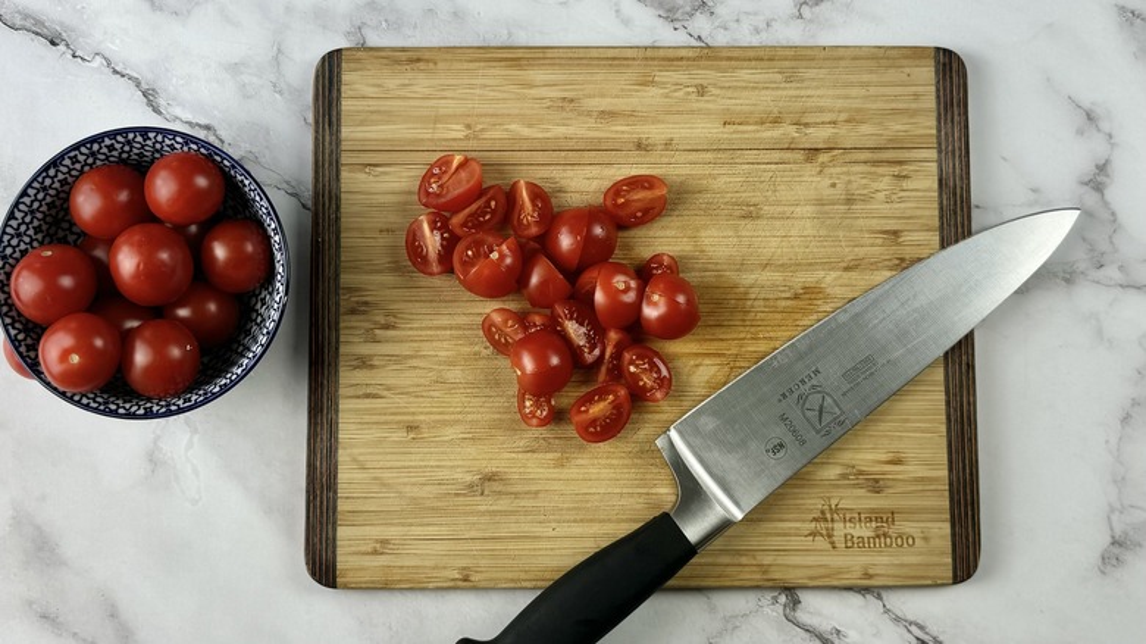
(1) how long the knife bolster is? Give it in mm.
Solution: about 51 millimeters
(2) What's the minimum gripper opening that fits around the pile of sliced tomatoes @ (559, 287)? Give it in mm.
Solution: about 145 millimeters
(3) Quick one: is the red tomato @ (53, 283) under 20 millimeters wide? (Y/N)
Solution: N
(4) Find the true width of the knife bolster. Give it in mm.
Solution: about 19 millimeters
